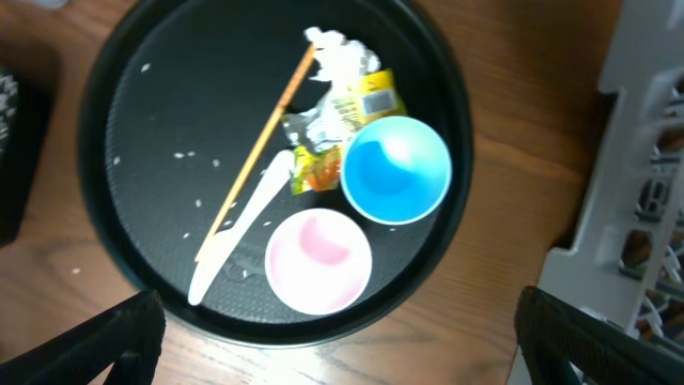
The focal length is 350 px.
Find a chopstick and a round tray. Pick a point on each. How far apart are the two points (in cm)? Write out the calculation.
Chopstick: at (302, 68), depth ≈ 32.4 cm
Round tray: at (200, 57), depth ≈ 32.8 cm
Difference across the image ≈ 9.9 cm
Depth difference = 32.8 - 32.4 = 0.4 cm
Total distance = sqrt(difference across the image^2 + depth difference^2) = sqrt(9.9^2 + 0.4^2) = 9.9 cm
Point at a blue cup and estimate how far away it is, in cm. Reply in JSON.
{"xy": [395, 178], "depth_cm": 31.5}
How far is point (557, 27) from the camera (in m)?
0.321
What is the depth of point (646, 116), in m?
0.264
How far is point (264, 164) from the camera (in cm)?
33.1
